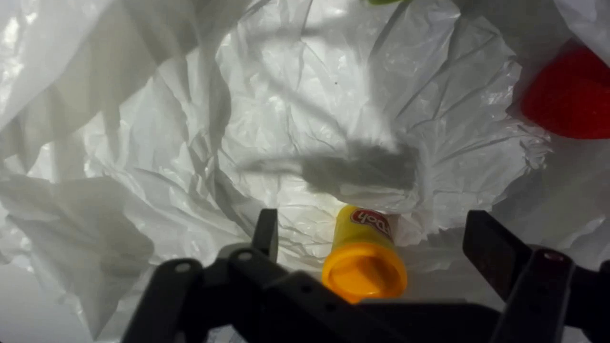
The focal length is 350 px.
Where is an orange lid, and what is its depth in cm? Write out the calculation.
Position in the image: (363, 272)
Edges: (322, 277), (404, 265)
Apparent span = √((404 - 322)² + (277 - 265)²) = 83 px
Real span ≈ 5.0 cm
Depth = focal length · real span / apparent span = 350 · 5.0 / 83 = 21.1 cm
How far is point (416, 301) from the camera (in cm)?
9.6
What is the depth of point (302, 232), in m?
0.264
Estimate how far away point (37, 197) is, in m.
0.183
